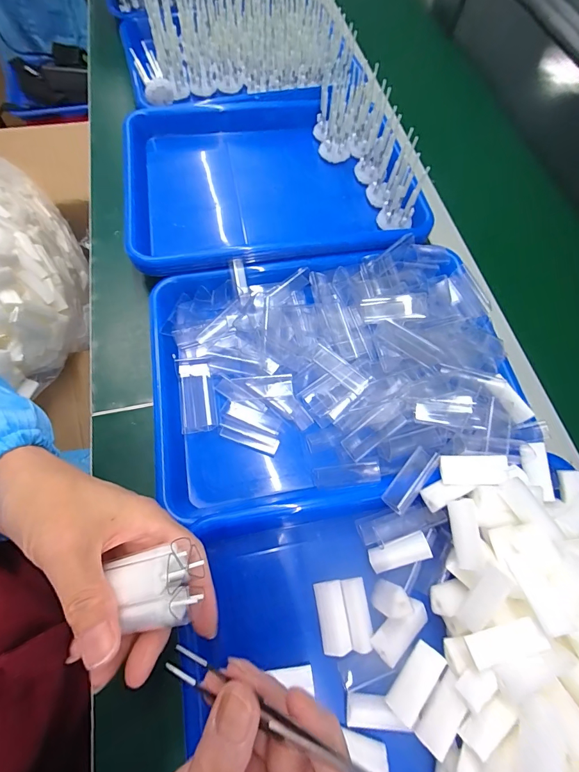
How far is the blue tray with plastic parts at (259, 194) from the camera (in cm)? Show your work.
Opposite edges: (124, 247), (430, 207)
True size ≈ 37.2 cm
Size in pixels = √((430 - 124)² + (247 - 207)²) = 309 px
Focal length ≈ 350 px
Depth = focal length × true size / size in pixels = 350 × 37.2 / 309 = 42.1 cm
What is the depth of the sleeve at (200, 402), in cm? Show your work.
Opposite edges: (186, 362), (194, 433)
True size ≈ 6.7 cm
Size in pixels = √((194 - 186)² + (433 - 362)²) = 71 px
Depth = focal length × true size / size in pixels = 350 × 6.7 / 71 = 33.0 cm
